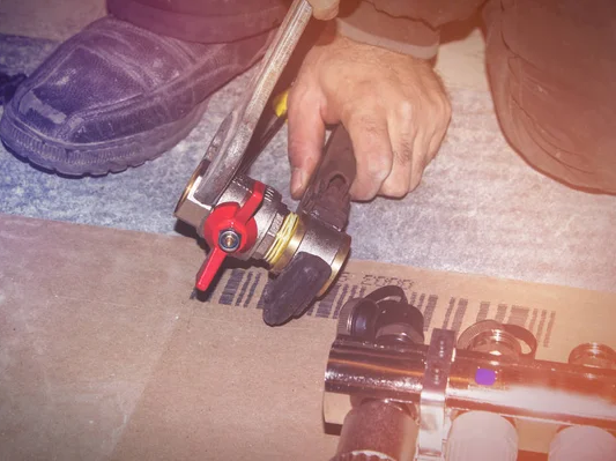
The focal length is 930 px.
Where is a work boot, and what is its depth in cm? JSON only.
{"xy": [118, 97], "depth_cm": 62.4}
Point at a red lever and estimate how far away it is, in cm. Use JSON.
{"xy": [236, 227], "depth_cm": 51.6}
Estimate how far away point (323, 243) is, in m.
0.546
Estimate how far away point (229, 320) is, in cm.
58.3
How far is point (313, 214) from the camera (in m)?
0.556
